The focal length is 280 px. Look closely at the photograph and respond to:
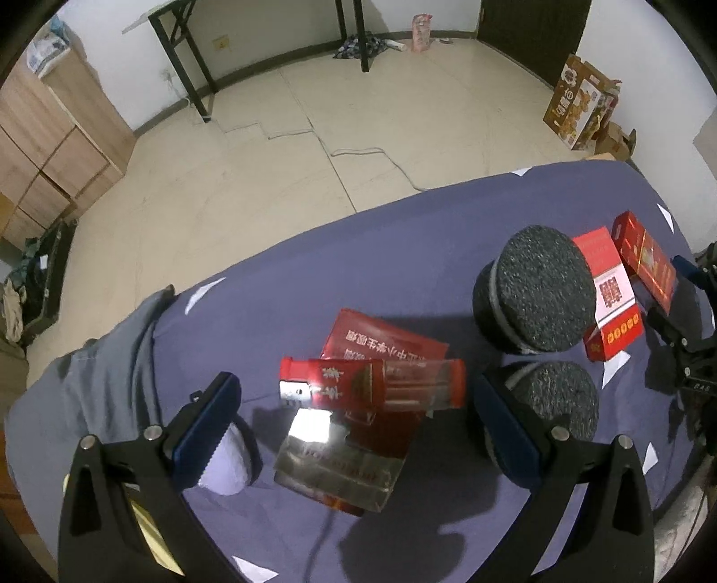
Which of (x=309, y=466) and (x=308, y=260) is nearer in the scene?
(x=309, y=466)

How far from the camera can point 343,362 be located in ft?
0.37

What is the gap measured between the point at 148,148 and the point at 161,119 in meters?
0.26

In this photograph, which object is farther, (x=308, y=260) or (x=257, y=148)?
(x=257, y=148)

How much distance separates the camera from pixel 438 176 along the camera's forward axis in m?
0.78

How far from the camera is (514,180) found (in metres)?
0.19

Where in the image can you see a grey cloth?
(103, 381)

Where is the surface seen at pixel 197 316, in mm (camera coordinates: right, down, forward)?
(-119, 12, 181)

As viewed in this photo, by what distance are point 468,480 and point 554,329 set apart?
4.25 inches

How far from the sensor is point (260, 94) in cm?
101.7

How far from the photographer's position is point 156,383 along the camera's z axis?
16.9 cm

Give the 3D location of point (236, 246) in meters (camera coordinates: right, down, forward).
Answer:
(-0.356, -0.157, 0.747)

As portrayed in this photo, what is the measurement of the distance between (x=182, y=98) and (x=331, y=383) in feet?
6.07

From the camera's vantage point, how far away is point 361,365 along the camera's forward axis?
4.42 inches

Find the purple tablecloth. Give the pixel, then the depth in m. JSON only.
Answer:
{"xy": [287, 287], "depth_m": 0.180}

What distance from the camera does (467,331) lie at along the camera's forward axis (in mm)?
161

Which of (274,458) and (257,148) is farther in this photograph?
(257,148)

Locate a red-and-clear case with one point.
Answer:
(371, 385)

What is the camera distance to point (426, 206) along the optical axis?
0.19 m

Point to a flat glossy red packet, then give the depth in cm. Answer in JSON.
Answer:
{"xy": [358, 430], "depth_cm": 11.1}

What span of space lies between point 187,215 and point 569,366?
1.06 meters
